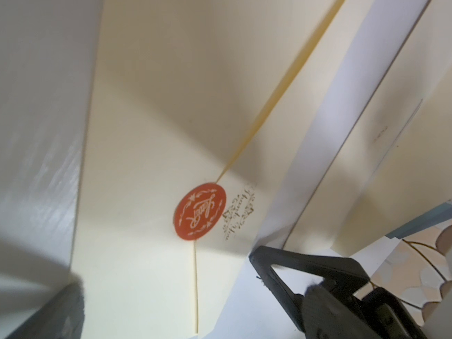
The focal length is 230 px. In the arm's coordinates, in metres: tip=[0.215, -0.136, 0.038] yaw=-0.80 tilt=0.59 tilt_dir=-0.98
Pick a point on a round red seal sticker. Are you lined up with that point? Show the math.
Round red seal sticker: pixel (200, 209)
Going straight down, the gripper lands at: (163, 249)
Error right in the image ~ 0.020 m
Error up in the image ~ 0.015 m
Image right, in the arm's axes = (cos(yaw), sin(yaw)) = (cos(-0.80), sin(-0.80)) = (0.697, -0.717)
Image up, in the arm's axes = (-sin(yaw), cos(yaw)) = (0.717, 0.697)
Move = error right * image right + error up * image up = 0.020 * (0.697, -0.717) + 0.015 * (0.717, 0.697) = (0.025, -0.004) m
New position = tip + move = (0.215, -0.136) + (0.025, -0.004) = (0.240, -0.140) m
Distance to move = sqrt(0.025**2 + (-0.004)**2) = 0.025 m
Lined up (within 0.02 m)? 0.025 >= 0.02, so no
